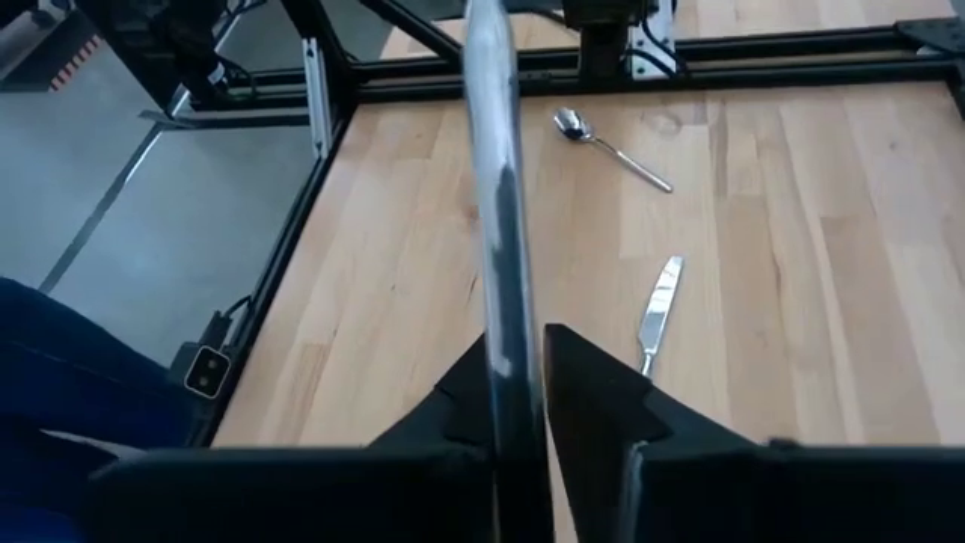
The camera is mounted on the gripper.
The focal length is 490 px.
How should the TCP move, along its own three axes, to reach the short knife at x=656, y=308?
15.4 cm right, then 13.9 cm down, then 31.9 cm forward
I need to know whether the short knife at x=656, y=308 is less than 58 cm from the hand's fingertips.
yes
